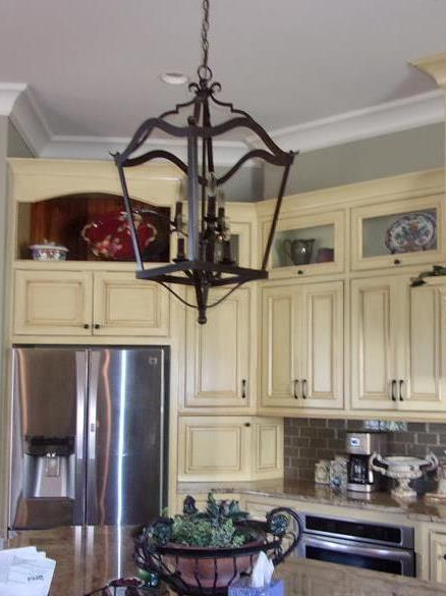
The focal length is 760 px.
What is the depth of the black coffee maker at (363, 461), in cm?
392.8
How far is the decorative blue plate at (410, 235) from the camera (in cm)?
376.2
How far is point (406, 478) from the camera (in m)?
3.770
